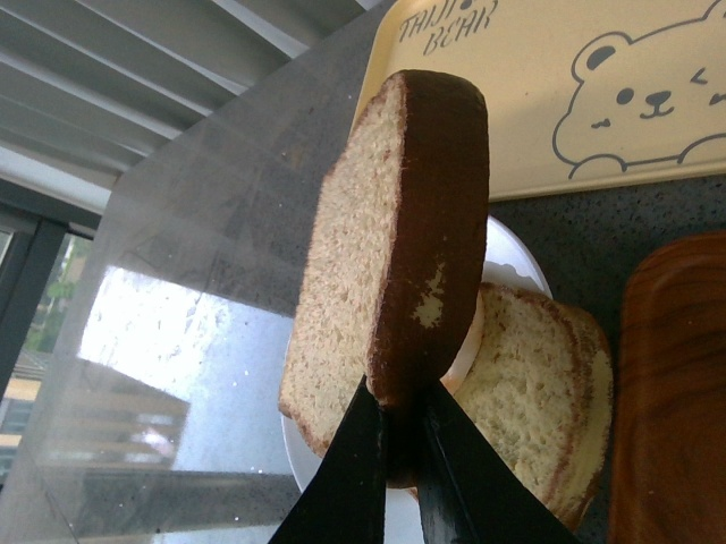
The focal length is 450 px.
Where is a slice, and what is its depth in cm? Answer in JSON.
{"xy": [535, 391], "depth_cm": 15.8}
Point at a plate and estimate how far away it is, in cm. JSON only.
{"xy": [511, 265], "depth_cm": 21.6}
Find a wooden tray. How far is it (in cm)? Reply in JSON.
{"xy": [669, 456], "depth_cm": 17.1}
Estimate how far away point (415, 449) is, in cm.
8.2
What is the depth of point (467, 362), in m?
0.181
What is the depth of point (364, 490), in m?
0.064
